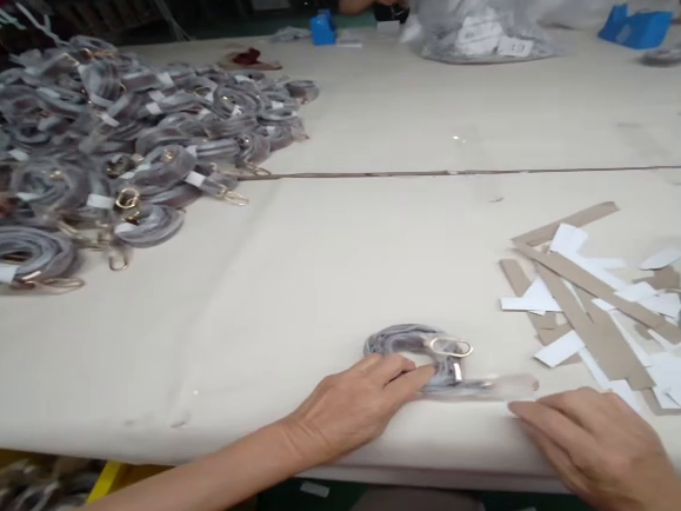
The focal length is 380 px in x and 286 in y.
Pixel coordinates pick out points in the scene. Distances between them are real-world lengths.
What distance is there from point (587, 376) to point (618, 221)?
1.006ft

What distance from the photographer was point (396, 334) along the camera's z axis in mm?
379

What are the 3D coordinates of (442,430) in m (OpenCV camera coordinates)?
(0.092, 0.211, 0.323)

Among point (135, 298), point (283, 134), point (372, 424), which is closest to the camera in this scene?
point (372, 424)

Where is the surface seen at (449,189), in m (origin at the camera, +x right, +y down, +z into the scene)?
(0.181, -0.146, 0.613)

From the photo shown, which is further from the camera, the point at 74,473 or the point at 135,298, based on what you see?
the point at 74,473

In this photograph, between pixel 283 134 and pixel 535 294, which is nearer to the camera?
pixel 535 294

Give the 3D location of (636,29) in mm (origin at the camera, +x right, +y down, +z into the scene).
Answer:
(807, -822, 962)

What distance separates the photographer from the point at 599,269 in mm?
420

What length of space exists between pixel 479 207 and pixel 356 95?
641 mm

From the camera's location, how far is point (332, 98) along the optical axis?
99.5 centimetres

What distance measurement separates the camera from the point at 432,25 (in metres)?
1.096

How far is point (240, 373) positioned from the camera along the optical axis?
1.348 feet

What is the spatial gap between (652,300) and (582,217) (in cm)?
18.4

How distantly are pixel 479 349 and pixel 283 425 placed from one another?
209 millimetres

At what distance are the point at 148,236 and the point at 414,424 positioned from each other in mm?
506

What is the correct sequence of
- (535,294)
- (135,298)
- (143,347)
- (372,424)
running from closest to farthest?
1. (372,424)
2. (535,294)
3. (143,347)
4. (135,298)

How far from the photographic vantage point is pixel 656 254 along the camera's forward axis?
1.382 feet

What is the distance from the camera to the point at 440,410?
12.80 inches

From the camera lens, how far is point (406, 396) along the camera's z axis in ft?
1.049

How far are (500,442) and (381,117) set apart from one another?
83.4cm

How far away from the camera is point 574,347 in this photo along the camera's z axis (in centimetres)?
35.1

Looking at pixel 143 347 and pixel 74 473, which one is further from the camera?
pixel 74 473
